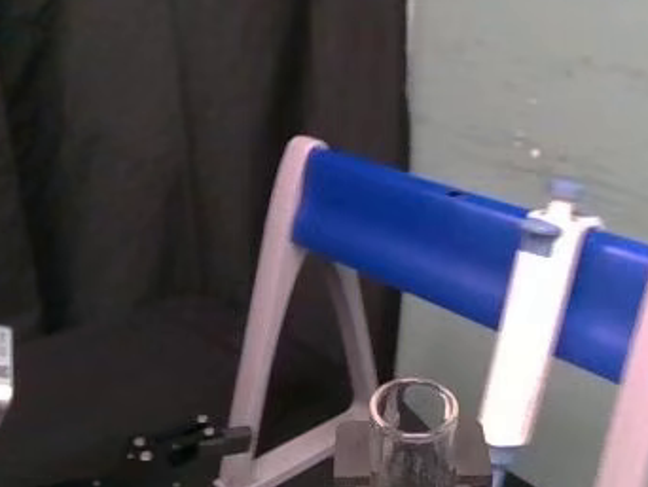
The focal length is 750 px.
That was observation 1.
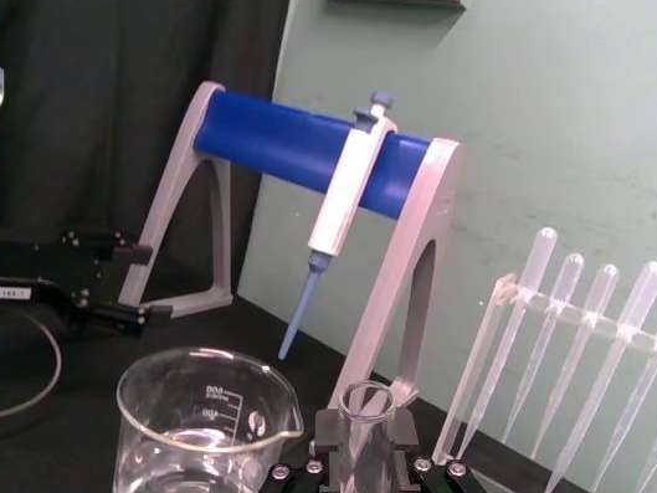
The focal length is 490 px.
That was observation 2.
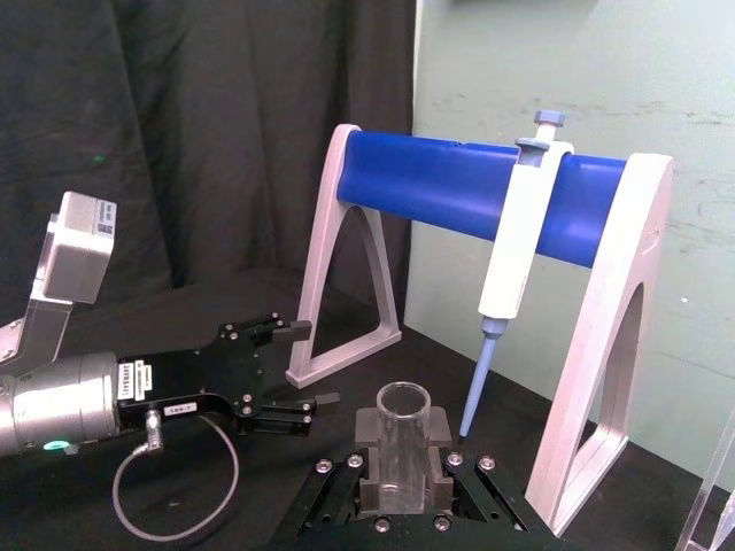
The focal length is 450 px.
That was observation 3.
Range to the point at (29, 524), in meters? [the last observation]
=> 0.348m.
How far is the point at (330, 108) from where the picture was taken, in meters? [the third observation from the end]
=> 0.926m, roughly.
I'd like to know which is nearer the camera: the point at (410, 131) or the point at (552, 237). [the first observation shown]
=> The point at (552, 237) sits closer.
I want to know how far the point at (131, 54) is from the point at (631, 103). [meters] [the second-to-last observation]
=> My estimate is 0.737m.
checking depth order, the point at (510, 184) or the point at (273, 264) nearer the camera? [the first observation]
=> It's the point at (273, 264).
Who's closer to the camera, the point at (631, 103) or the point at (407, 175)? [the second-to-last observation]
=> It looks like the point at (407, 175) is nearer.
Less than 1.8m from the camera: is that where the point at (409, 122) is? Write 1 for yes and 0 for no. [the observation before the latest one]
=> 1
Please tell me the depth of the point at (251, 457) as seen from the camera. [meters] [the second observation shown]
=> 0.229m.
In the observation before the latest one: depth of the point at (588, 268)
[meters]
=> Roughly 0.703m from the viewpoint.
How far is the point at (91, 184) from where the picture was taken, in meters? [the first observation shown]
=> Around 0.815m.
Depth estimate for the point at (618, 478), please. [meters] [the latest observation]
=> Looks like 0.394m.
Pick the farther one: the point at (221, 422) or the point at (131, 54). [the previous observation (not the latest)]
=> The point at (131, 54) is further.
